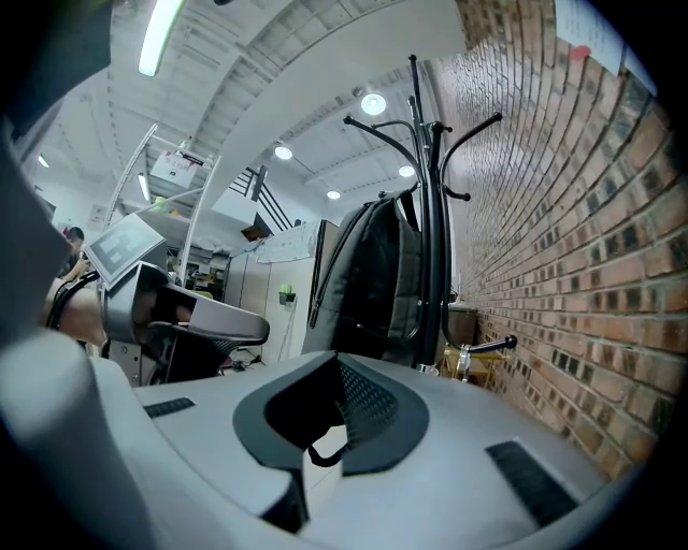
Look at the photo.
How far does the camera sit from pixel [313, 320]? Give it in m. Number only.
0.24
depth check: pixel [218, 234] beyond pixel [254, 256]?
yes
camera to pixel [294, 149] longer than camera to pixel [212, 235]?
yes
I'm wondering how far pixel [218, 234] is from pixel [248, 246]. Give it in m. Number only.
1.51
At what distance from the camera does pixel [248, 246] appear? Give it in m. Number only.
2.67
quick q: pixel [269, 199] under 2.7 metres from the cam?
no
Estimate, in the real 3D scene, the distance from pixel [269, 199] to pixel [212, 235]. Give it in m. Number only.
1.79
